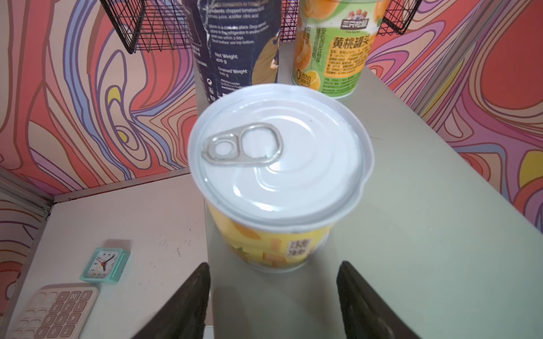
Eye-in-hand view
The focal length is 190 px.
**Question:** For this photo, is the point at column 52, row 319 or the point at column 340, row 117 closer to the camera?
**Answer:** the point at column 340, row 117

**Question:** Is the point at column 314, row 41 less than 7 cm from the camera?
**Answer:** nope

**Question:** Camera-to-point at column 75, row 64 range? Answer in cm.
**Answer:** 34.7 cm

